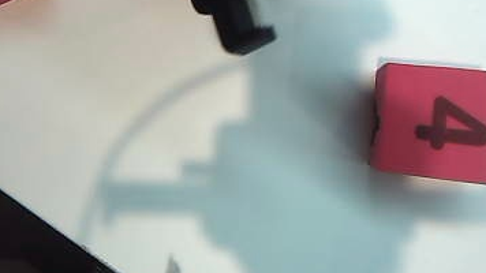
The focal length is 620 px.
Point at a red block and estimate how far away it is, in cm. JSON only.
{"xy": [440, 113], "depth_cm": 27.3}
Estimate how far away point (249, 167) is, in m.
0.329
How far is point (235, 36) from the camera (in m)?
0.205
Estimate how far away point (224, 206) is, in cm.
32.8
